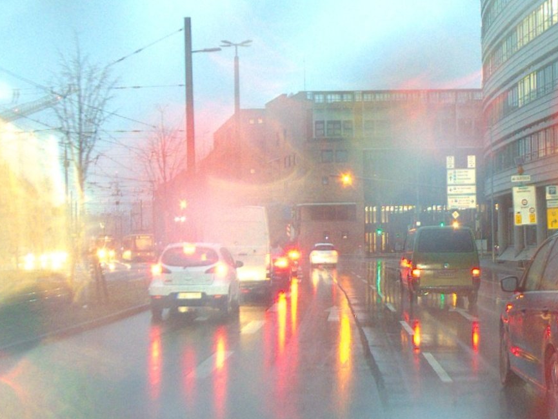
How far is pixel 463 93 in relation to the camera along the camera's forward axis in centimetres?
7810

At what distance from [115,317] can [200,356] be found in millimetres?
2278

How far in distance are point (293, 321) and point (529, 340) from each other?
45423 millimetres

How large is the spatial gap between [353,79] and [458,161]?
391 inches

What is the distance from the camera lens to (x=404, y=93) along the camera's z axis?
258 ft

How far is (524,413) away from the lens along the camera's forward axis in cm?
722

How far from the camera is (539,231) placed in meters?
46.1

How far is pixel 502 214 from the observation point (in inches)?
2127

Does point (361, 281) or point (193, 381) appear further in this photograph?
point (361, 281)

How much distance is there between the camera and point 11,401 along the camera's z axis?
1062 centimetres

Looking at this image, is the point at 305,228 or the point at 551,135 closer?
the point at 551,135

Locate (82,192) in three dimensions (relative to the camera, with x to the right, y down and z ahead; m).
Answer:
(-4.53, -0.37, 24.77)

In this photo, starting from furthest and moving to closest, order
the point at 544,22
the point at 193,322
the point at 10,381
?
the point at 544,22
the point at 193,322
the point at 10,381

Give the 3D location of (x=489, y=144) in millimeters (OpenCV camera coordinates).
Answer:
(15891, -4738, 78044)

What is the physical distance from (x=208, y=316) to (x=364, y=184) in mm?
58527

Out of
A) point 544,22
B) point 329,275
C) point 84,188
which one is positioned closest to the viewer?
point 84,188

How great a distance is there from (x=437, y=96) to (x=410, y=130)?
10.4ft

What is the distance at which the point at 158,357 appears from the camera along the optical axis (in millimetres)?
22083

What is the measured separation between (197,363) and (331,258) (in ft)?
144

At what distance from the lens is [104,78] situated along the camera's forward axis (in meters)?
25.1

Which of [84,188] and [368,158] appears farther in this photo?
[368,158]

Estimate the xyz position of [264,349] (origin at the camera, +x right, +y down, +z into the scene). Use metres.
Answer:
(-0.38, 3.72, 29.16)

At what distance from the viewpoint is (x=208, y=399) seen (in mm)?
21877
